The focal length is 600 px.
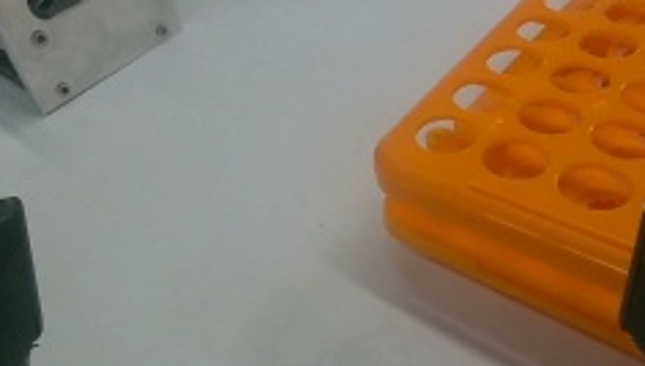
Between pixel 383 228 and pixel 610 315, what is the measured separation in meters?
0.085

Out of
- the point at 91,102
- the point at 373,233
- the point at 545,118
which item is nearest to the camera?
the point at 545,118

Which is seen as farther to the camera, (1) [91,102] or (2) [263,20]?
(2) [263,20]

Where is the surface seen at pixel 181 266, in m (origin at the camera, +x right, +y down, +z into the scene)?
(-0.054, 0.032, 0.225)

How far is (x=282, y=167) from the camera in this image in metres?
0.259

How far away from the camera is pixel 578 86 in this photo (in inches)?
7.83

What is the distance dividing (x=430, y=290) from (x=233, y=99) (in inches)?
5.98

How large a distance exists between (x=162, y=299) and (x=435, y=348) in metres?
0.099

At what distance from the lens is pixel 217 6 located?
382 mm

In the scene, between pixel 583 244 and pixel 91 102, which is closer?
pixel 583 244

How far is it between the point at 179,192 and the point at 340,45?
0.127m

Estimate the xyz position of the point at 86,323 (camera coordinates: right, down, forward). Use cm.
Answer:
(-8.6, 5.1, 20.9)

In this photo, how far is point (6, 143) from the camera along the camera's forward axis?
0.990 ft

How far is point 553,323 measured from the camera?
7.36 inches

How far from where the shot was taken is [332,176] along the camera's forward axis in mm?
251

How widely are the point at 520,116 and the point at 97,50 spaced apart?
0.235m

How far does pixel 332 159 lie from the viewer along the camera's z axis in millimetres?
259

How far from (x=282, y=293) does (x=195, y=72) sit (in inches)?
6.47

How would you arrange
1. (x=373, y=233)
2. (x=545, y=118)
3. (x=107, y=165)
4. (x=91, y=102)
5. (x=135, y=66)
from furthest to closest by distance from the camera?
1. (x=135, y=66)
2. (x=91, y=102)
3. (x=107, y=165)
4. (x=373, y=233)
5. (x=545, y=118)

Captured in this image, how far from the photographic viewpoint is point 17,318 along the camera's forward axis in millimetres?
75

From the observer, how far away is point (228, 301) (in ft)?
0.687

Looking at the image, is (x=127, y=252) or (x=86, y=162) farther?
(x=86, y=162)

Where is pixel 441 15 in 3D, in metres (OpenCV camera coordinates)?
(0.064, -0.091, 0.336)
